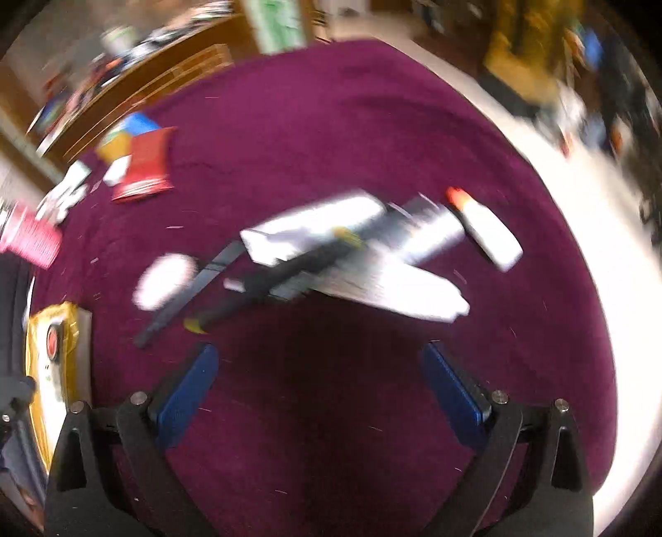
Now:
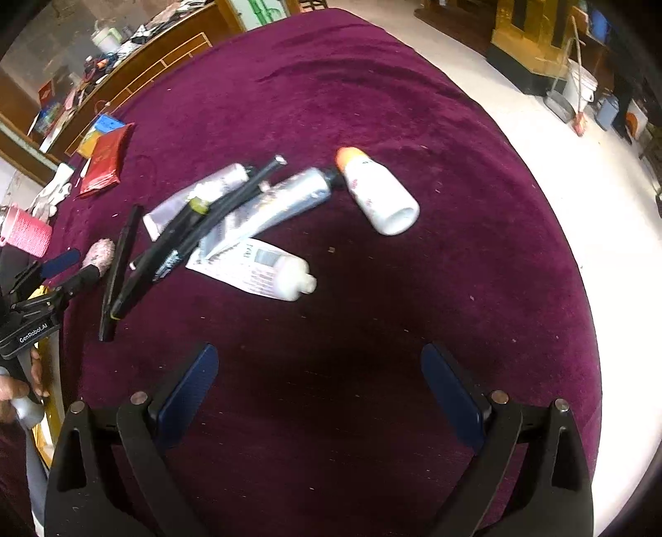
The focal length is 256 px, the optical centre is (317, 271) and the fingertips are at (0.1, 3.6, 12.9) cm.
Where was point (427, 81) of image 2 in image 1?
[485, 129]
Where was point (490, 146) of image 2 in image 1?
[540, 194]
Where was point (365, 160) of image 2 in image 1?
[478, 205]
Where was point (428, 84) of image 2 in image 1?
[488, 133]
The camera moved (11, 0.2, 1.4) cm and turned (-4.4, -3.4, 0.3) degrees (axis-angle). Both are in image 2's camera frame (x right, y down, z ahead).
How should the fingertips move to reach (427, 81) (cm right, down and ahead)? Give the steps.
In image 1: (485, 129)
Lens distortion: too large to triangulate
Estimated depth ~ 17.4 cm
Right of the camera ~ 10.3 cm
Down from the camera ~ -18.0 cm
From the fingertips = (right, down, depth) - fingertips = (10.3, -18.0, 17.4) - (0.1, 3.6, 12.9) = (10.2, -21.6, 4.5) cm
Between the fingers? no
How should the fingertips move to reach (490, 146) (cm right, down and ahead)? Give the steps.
In image 1: (540, 194)
Lens distortion: too large to triangulate
Estimated depth ~ 14.4 cm
Right of the camera ~ 13.1 cm
Down from the camera ~ -9.6 cm
From the fingertips = (right, down, depth) - fingertips = (13.1, -9.6, 14.4) - (0.1, 3.6, 12.9) = (13.0, -13.2, 1.5) cm
Between the fingers? no
